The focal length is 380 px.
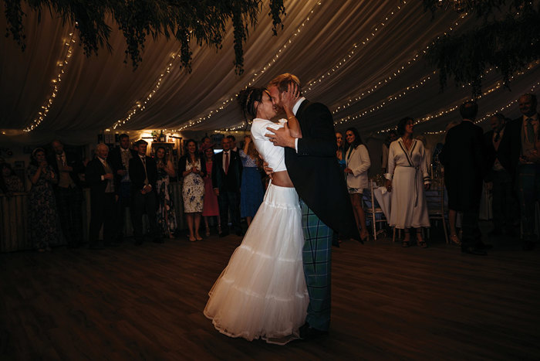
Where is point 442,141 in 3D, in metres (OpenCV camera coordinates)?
(6.10, -1.39, 13.43)

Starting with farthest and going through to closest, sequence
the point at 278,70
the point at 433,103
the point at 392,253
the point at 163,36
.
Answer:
the point at 433,103
the point at 278,70
the point at 163,36
the point at 392,253

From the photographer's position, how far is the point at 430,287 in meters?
3.00

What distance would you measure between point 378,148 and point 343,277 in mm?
11173

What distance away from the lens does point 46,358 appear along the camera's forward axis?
2.00 meters

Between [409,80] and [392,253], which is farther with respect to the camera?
[409,80]

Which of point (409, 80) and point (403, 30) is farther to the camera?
point (409, 80)

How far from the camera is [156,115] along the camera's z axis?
9.48m

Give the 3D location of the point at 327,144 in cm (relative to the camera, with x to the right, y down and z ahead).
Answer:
(29, -18, 194)

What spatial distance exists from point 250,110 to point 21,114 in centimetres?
817

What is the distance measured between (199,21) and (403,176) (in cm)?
302

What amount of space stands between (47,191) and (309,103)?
5.01 m

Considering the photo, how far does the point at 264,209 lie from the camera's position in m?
2.21

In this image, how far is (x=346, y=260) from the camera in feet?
13.5

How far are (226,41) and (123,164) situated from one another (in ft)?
8.20

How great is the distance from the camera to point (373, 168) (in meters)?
14.1

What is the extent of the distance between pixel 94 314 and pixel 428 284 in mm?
2564

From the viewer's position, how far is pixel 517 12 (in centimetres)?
475

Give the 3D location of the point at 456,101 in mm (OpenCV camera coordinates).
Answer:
(5023, -2122, 10242)

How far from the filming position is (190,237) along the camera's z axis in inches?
238

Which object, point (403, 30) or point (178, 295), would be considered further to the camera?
point (403, 30)

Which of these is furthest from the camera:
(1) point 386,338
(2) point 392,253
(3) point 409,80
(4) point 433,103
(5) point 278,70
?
(4) point 433,103

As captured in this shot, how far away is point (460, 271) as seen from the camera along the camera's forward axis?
3.42 m
